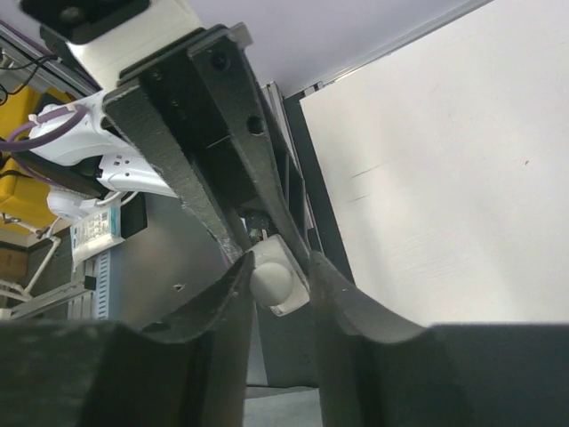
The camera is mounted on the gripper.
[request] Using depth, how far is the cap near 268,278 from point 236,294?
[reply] 3.8 cm
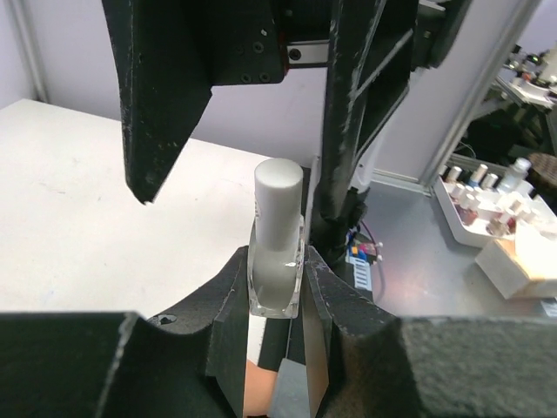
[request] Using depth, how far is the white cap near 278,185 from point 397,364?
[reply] 7.6 cm
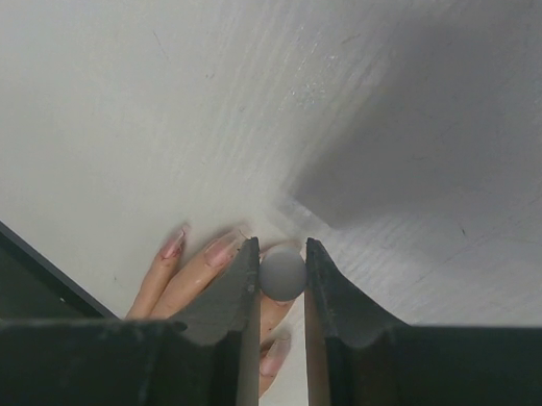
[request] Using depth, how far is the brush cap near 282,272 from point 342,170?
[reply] 4.0 cm
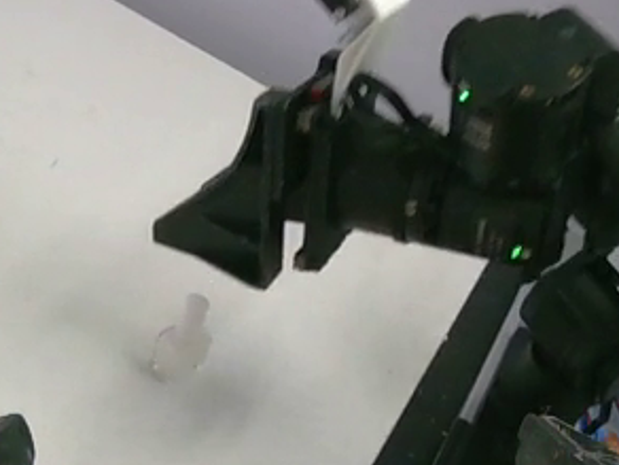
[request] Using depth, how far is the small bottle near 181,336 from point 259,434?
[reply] 8.3 cm
